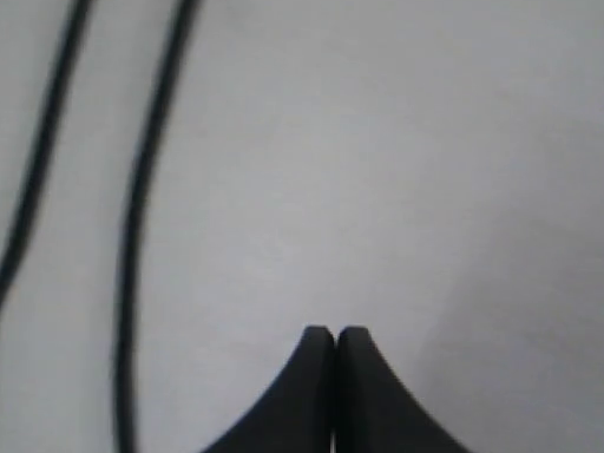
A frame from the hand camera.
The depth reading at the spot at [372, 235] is 9.5 in.
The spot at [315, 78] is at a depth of 10.0 in.
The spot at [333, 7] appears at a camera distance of 10.0 in.
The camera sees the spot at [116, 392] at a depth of 9.9 in.
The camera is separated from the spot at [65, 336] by 10.2 in.
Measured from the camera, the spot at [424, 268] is 9.3 in away.
